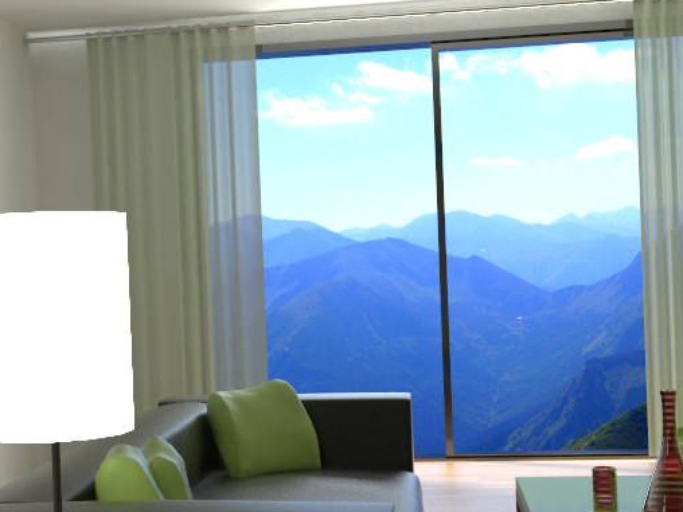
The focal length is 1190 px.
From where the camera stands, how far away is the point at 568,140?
13004 mm

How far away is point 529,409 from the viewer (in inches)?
514

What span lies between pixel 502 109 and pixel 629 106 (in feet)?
4.31

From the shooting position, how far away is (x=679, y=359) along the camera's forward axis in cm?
674

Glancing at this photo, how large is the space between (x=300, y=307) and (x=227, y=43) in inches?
252

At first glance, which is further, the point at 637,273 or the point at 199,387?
the point at 637,273

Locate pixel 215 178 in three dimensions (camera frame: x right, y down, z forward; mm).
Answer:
(-736, -455, 6942)

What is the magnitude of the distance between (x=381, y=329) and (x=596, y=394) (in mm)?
2373

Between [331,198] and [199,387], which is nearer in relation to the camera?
[199,387]

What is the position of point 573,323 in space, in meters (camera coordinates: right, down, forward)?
(2.46, 0.72, 12.98)

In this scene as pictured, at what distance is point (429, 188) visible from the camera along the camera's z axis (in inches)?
519

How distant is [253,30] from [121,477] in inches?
182

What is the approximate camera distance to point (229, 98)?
696cm

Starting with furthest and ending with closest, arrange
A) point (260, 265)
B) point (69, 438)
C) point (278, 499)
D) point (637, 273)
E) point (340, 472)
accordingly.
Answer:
point (637, 273) → point (260, 265) → point (340, 472) → point (278, 499) → point (69, 438)

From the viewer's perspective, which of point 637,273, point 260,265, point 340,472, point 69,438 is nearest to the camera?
point 69,438

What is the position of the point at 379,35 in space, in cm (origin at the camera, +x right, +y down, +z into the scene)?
(22, -128, 701)

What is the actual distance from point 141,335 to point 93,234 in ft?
16.4

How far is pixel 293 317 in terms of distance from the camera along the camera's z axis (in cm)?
1308

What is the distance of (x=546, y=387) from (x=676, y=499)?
31.8ft

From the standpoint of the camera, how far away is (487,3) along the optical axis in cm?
697

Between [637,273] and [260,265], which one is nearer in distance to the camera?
[260,265]

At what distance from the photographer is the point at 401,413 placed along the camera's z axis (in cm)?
465

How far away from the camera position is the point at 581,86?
42.6 feet
